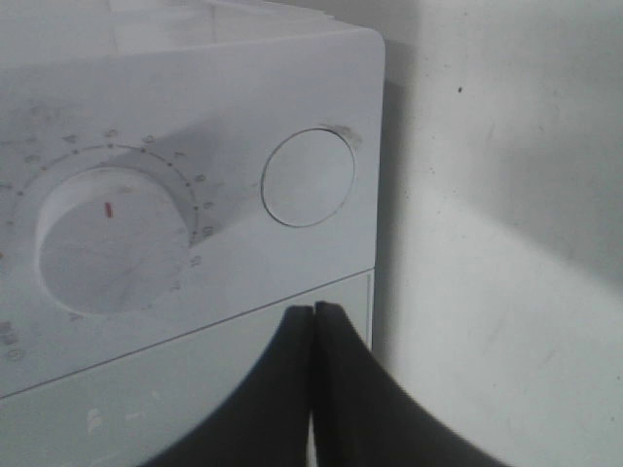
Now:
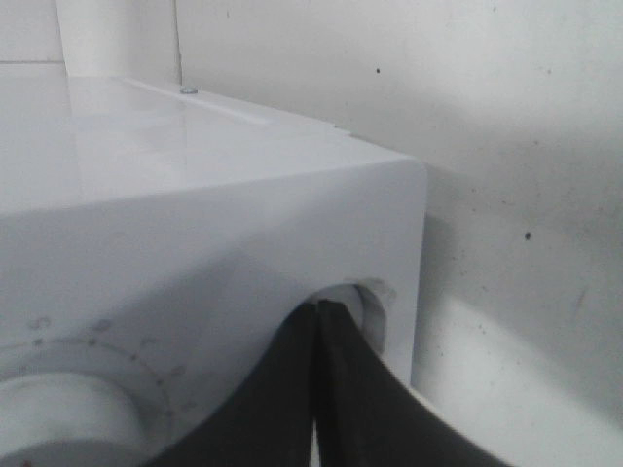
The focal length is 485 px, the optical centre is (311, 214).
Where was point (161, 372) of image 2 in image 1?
[189, 177]
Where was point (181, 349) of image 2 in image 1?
[201, 163]
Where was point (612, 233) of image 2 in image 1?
[510, 79]
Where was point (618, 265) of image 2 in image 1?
[513, 102]
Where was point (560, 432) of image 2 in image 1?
[479, 237]
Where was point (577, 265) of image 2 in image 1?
[489, 107]
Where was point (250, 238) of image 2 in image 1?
[244, 86]
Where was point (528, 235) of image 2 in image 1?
[460, 90]
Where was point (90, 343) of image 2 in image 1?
[141, 151]
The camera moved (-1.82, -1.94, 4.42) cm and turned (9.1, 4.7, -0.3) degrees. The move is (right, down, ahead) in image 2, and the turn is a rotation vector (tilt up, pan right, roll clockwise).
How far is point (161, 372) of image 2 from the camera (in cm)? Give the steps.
Match in image 1: (189, 177)
Lens distortion: small
Corrected for the turn = (189, 177) rotated by (-9.1, -4.7, 0.3) degrees = (146, 254)
Disparity in y = 254 - 372 = -118 px
Pixels from centre = 254 - 214 = 40 px
Depth = (focal length · move down - pixels from centre · move ahead) / disparity = (485 · (-1.94) - 40 · 4.42) / (-118) = (-940.9 - 176.8) / (-118) = -1117.7 / (-118) = 9.5 cm
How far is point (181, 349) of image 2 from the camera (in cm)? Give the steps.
Match in image 1: (201, 163)
Lens distortion: small
Corrected for the turn = (201, 163) rotated by (-9.1, -4.7, 0.3) degrees = (159, 239)
Disparity in y = 239 - 349 = -110 px
Pixels from centre = 239 - 214 = 25 px
Depth = (focal length · move down - pixels from centre · move ahead) / disparity = (485 · (-1.94) - 25 · 4.42) / (-110) = (-940.9 - 110.5) / (-110) = -1051.4 / (-110) = 9.6 cm
